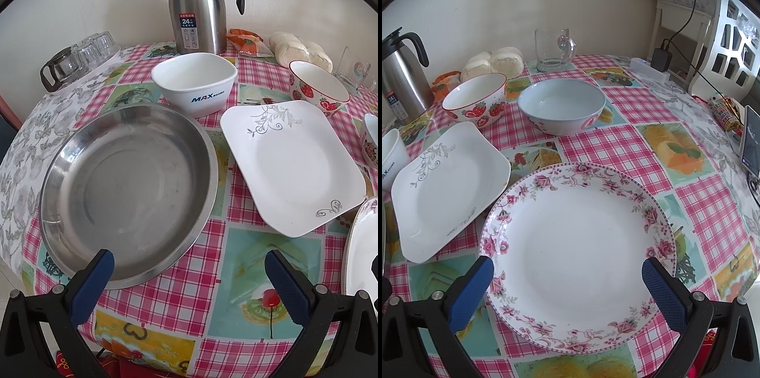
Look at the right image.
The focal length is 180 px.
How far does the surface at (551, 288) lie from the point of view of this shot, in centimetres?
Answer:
14.2 centimetres
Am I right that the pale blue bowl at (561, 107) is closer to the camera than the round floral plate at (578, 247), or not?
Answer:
no
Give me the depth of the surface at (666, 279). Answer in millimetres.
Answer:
74 millimetres
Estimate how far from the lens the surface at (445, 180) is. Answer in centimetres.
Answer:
19.9 centimetres
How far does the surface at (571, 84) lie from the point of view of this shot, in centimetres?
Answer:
23.9 centimetres
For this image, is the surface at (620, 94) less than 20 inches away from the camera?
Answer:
yes
